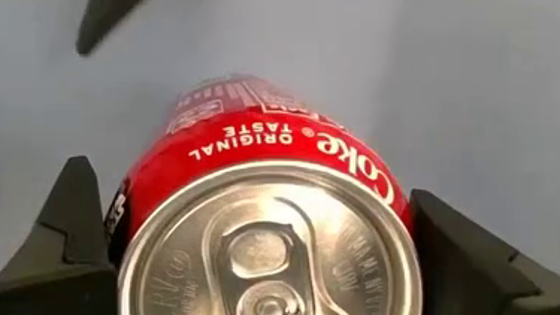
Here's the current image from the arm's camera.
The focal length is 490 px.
From the look of it, the red cola can @ (269,254) is 82 mm from the camera.
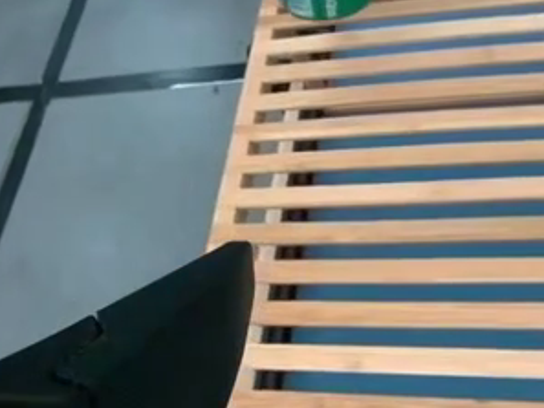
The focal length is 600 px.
From the look of it, the point at (246,269) is 104 mm from the camera.
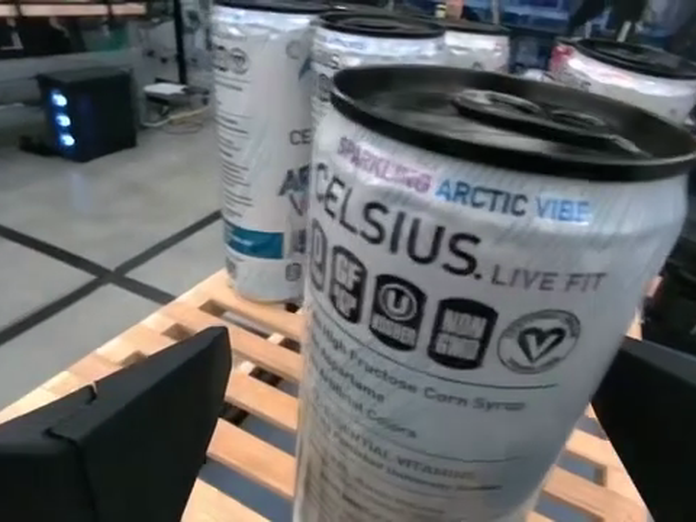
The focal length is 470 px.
From the look of it, the can @ (482,290) is 55 mm from the camera.
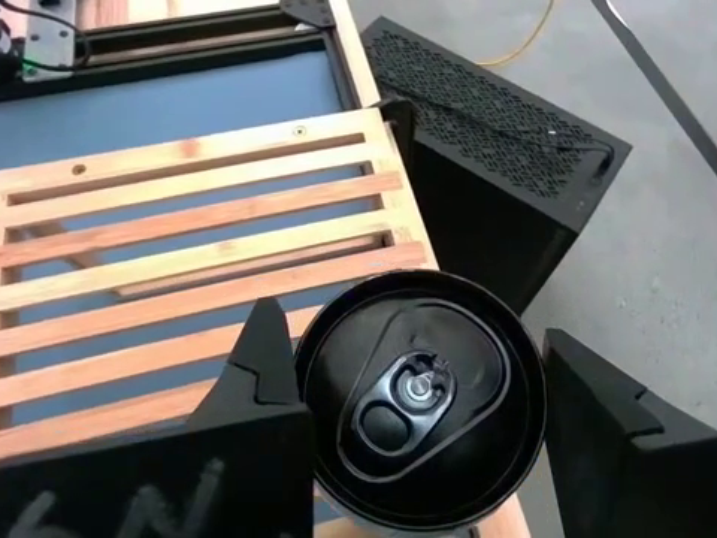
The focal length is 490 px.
From the look of it, the point at (459,432) is 95 mm from the camera.
